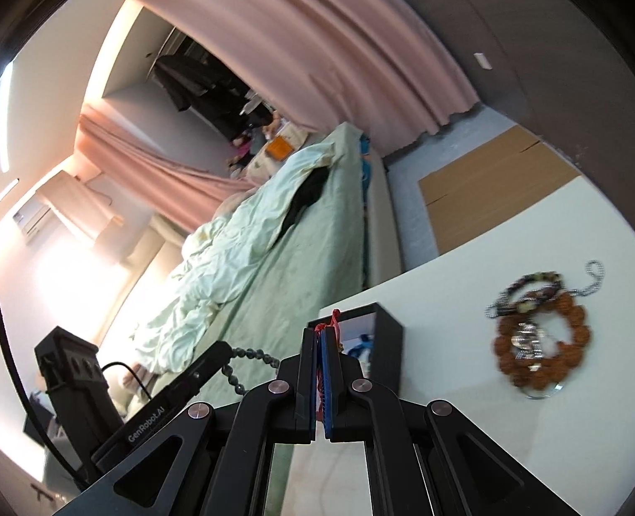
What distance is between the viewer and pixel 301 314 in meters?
0.46

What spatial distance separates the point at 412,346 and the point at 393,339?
0.03 m

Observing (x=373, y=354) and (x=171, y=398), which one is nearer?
(x=171, y=398)

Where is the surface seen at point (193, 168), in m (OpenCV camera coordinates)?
(-1.027, -0.753, 1.868)

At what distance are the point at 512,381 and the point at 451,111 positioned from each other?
5.371ft

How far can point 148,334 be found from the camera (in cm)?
111.1

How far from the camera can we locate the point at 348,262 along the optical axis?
1.907 ft

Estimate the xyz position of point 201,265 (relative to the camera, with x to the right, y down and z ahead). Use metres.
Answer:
(-0.617, 0.034, 1.267)

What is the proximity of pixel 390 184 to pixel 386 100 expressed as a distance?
531 millimetres

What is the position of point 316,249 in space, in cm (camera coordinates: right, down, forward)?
(-0.3, -1.9, 59.4)

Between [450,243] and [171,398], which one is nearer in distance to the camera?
[171,398]

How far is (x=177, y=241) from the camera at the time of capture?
90.65 inches

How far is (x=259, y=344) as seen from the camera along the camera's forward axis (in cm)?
49.7

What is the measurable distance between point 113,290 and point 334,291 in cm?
219.2

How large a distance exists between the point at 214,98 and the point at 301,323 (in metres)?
2.21

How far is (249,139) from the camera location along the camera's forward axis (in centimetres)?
242.3

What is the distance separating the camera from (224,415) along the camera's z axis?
6.6 cm

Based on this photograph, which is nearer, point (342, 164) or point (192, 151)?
point (342, 164)

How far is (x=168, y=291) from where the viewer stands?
1296 mm

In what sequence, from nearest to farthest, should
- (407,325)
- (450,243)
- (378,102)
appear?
(407,325), (450,243), (378,102)

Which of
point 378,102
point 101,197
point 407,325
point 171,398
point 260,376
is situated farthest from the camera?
point 101,197

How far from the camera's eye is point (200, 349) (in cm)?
76.9

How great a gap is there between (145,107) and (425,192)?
8.193 feet
